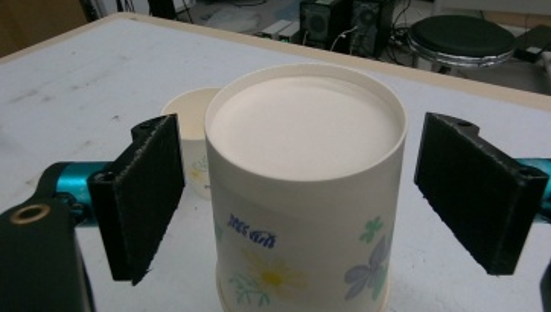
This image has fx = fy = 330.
(1) Estimate how far the spot at pixel (x=547, y=5) lies from the single paper cup at (x=189, y=140) in the physical scene.
Solution: 195.6 cm.
(2) Report the depth value at the spot at pixel (x=283, y=181).
Solution: 7.4 cm.
(3) From where this photo was taken, how far away is the spot at pixel (x=363, y=203)?
Solution: 7.9 cm.
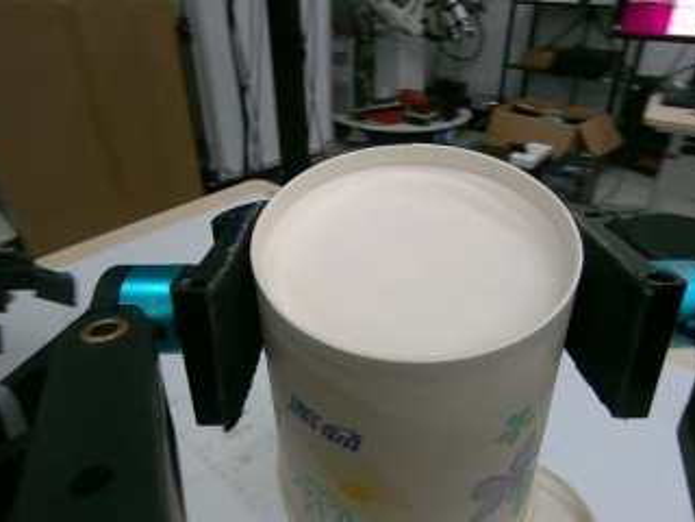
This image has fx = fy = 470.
(4) Estimate how far the spot at pixel (x=617, y=66) lies from the spot at pixel (x=387, y=44) in the physical scene.
Solution: 142.5 cm.
(5) Report the depth value at the top cup at (x=420, y=327).
Solution: 7.3 cm.
(6) From where this photo was taken, how far away is the spot at pixel (x=70, y=225)?
Solution: 186.1 cm.
